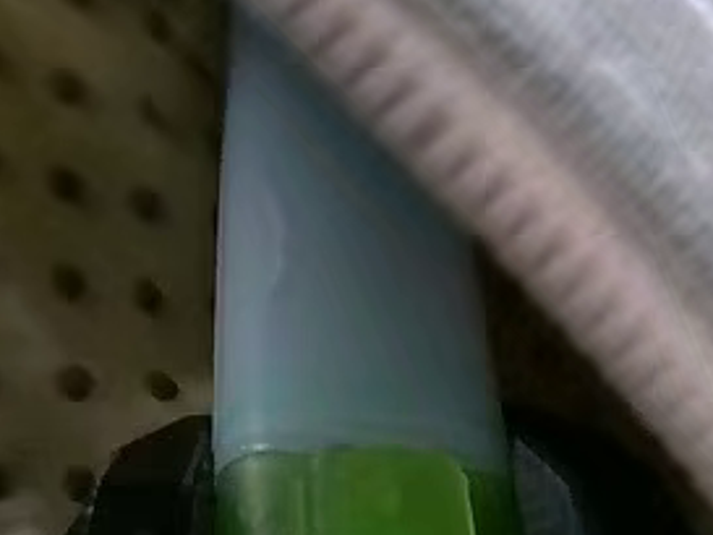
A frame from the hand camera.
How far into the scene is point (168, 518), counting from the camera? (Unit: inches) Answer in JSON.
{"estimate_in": 2.9}
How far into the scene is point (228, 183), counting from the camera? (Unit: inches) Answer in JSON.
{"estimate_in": 3.8}
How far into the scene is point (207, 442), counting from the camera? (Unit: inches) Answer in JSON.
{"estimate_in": 3.3}
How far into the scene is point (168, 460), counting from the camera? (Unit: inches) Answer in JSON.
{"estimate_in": 3.2}
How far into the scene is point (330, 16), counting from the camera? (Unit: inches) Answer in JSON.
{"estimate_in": 2.6}
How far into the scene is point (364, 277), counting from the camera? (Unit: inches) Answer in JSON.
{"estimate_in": 3.4}
